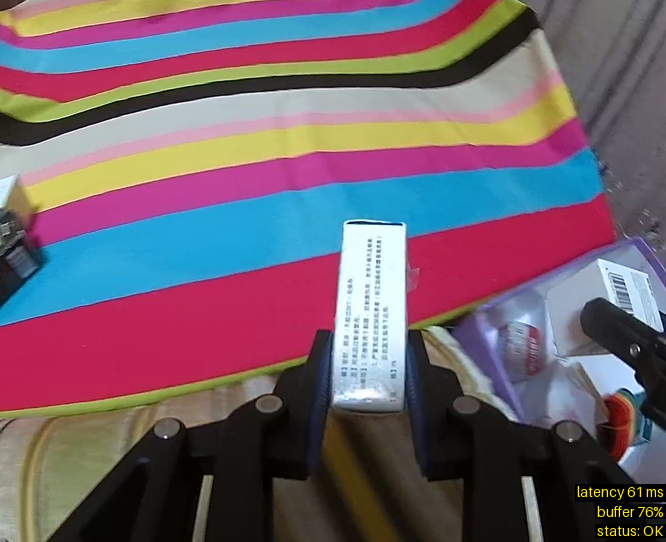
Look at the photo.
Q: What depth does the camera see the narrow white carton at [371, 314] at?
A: 11.4 centimetres
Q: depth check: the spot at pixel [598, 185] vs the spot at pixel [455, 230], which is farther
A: The spot at pixel [598, 185]
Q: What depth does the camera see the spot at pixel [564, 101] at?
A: 33.0 centimetres
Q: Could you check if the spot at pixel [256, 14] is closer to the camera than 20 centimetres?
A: No
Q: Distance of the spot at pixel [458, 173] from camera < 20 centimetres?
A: No
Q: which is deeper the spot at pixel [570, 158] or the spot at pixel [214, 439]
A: The spot at pixel [570, 158]
